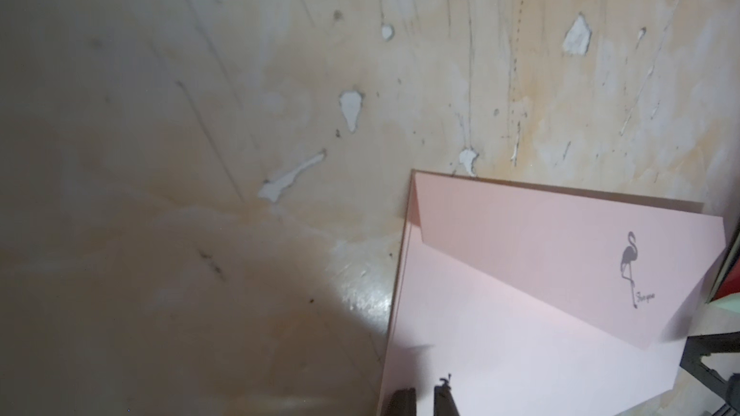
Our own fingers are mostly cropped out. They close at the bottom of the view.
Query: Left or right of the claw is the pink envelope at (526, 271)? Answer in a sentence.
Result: The side of the gripper that the pink envelope at (526, 271) is on is the right.
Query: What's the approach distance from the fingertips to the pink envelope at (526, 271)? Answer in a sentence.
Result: In the pointing direction, the distance still to close between the jaws and the pink envelope at (526, 271) is 3.3 centimetres.
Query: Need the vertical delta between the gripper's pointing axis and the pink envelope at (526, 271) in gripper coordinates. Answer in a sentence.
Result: From the hand camera's perspective, the pink envelope at (526, 271) is offset from the gripper centerline by 2.2 centimetres up.
